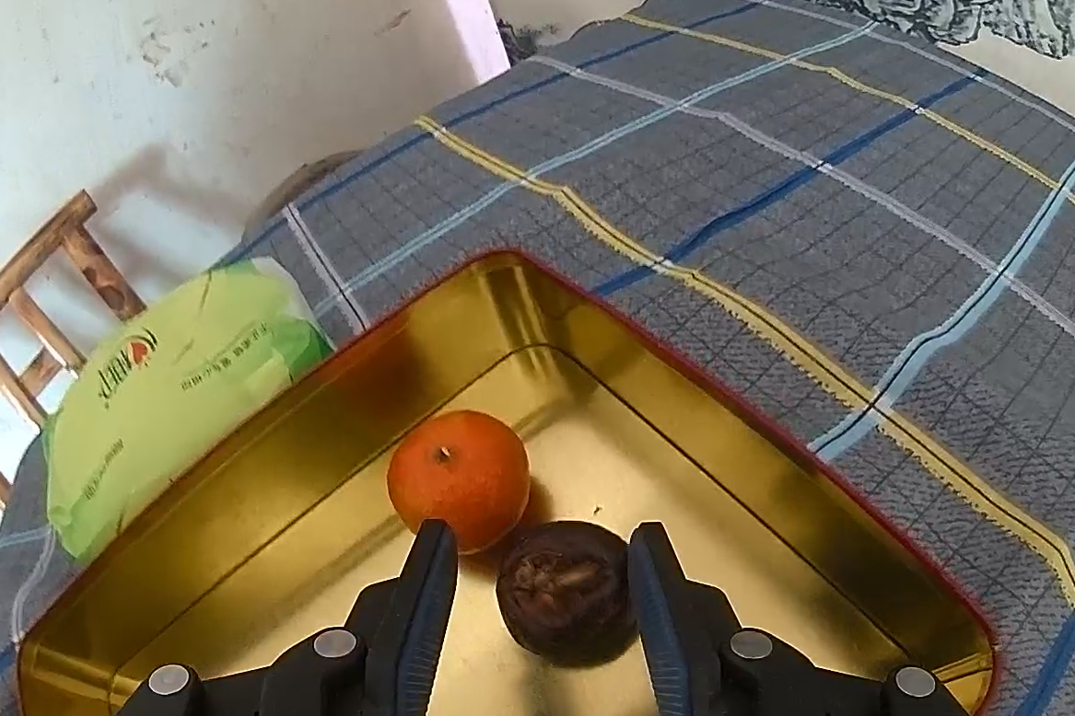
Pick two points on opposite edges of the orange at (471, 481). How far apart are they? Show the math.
Real size ≈ 3.9 cm
Edge pixels: (397, 447), (525, 506)
Apparent size = √((525 - 397)² + (506 - 447)²) = 141 px
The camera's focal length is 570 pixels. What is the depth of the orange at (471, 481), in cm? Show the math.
Depth = focal length · real size / apparent size = 570 · 3.9 / 141 = 15.8 cm
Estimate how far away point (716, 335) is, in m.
0.190
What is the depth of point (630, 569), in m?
0.111
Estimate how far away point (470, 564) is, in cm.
16.6
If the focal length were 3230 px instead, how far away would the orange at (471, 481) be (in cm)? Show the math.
Depth = focal length · real size / apparent size = 3230 · 3.9 / 141 = 89.3 cm
